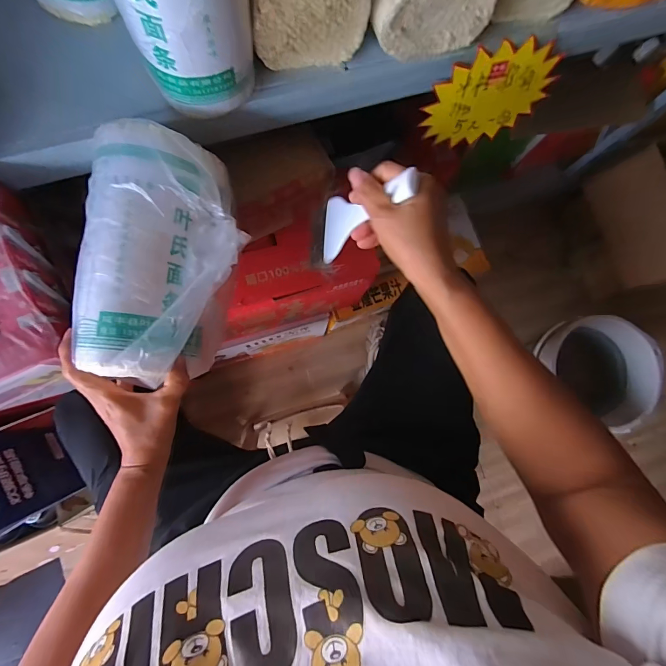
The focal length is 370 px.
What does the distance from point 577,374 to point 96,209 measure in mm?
1084

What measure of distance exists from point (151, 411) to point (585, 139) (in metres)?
1.086

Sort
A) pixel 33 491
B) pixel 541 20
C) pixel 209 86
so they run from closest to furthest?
pixel 209 86, pixel 541 20, pixel 33 491

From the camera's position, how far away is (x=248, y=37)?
34.0cm

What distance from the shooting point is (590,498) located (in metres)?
0.251

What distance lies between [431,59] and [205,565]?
20.46 inches

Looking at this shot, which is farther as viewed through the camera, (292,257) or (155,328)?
(292,257)

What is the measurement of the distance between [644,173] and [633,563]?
0.972 metres

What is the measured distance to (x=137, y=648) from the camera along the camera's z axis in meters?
0.172

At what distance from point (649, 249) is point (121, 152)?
107.1 centimetres

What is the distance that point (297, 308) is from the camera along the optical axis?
64.4 cm

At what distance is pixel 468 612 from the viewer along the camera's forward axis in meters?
0.161

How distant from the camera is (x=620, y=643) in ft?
0.538

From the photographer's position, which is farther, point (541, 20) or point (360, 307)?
point (360, 307)

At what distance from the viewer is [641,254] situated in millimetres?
885

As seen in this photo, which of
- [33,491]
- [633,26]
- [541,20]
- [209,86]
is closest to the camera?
[209,86]

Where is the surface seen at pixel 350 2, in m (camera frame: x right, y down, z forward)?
(0.016, -0.307, 0.341)

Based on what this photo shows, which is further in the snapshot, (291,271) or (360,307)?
(360,307)

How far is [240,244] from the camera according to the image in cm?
36.6

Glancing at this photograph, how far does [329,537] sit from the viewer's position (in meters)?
0.199

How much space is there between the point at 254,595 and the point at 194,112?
416mm

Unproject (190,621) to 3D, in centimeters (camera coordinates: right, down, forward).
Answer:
(-6.8, 13.8, 17.6)

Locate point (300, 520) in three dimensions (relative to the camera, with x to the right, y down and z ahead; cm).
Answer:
(-1.9, 11.0, 21.7)
